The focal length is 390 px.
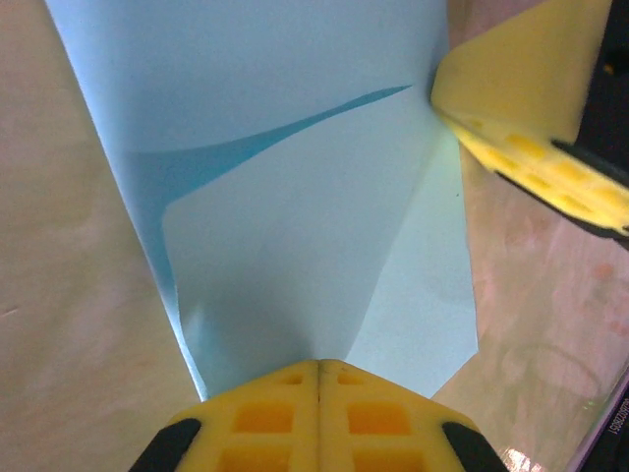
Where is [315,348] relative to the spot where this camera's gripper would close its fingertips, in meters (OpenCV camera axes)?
(-0.001, -0.002, 0.000)

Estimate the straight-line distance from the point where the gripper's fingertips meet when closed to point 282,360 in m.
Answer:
0.010

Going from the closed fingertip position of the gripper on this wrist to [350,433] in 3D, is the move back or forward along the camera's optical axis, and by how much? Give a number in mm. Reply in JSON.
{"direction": "back", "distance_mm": 34}

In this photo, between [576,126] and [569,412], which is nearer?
[576,126]

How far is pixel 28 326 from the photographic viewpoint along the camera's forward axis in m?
0.058

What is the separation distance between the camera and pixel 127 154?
6.3 cm

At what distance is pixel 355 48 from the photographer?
0.091m

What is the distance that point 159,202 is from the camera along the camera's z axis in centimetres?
6.7

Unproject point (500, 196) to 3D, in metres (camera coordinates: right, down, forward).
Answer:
(0.070, -0.015, 0.144)

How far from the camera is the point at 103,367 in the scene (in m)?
0.065

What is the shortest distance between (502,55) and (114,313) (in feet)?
0.328

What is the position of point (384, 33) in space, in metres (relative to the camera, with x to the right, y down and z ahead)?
(0.018, -0.051, 0.096)

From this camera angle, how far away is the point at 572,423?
0.786ft

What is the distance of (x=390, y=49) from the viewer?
3.86 inches

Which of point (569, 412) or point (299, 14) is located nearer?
point (299, 14)

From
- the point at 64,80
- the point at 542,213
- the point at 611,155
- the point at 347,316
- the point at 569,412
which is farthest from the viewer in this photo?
the point at 569,412

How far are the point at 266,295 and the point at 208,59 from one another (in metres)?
0.048

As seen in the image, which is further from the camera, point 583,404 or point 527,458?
point 583,404

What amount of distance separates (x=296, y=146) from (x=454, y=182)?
0.063 metres

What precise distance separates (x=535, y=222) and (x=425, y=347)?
8.4 cm

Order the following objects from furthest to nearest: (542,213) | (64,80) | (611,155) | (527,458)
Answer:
(527,458)
(542,213)
(611,155)
(64,80)

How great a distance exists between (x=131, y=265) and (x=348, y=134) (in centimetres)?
5.6

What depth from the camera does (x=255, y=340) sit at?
0.084 metres

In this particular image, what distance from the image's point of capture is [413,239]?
114mm

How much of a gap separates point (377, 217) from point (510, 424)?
0.141 meters

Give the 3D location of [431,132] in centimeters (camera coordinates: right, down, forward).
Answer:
(3.4, -3.0, 11.3)

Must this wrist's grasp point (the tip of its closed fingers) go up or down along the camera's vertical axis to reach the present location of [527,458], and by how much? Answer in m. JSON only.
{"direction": "down", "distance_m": 0.086}
